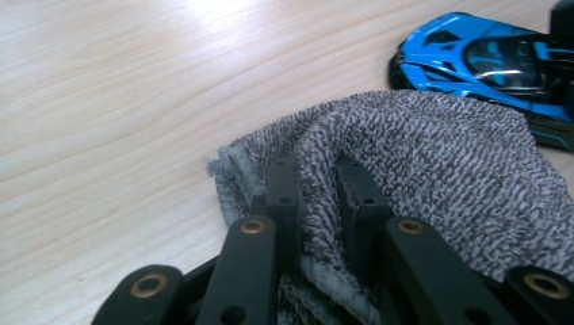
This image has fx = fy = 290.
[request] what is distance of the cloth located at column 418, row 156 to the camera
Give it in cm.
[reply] 9.7 cm
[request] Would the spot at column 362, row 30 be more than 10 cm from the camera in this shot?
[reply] yes
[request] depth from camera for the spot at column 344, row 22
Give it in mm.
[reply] 192 mm
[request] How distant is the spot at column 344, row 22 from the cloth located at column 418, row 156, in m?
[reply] 0.131 m
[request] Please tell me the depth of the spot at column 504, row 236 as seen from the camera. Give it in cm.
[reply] 8.4 cm
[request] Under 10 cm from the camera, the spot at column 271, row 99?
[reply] no
